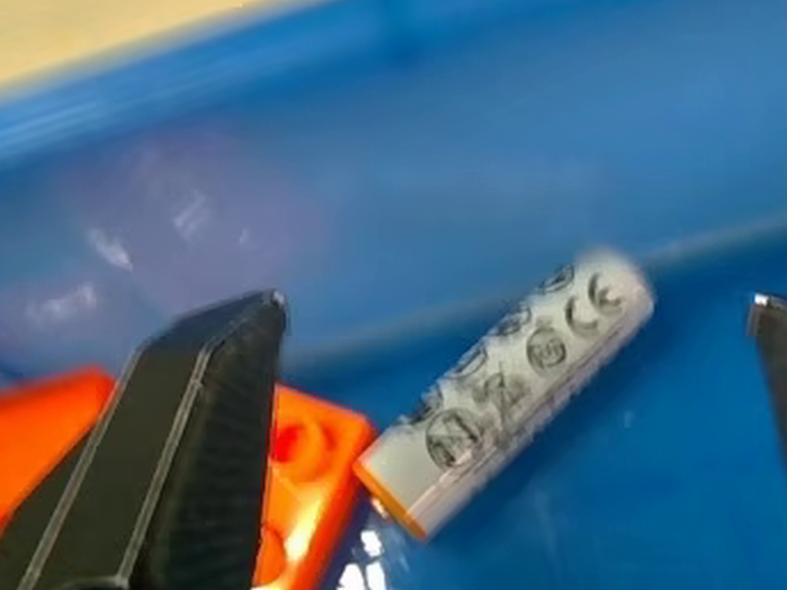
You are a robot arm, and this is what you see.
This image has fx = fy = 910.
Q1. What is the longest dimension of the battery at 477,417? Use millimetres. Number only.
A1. 54

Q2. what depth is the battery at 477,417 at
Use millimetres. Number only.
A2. 134

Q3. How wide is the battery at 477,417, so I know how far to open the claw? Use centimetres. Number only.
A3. 1.6

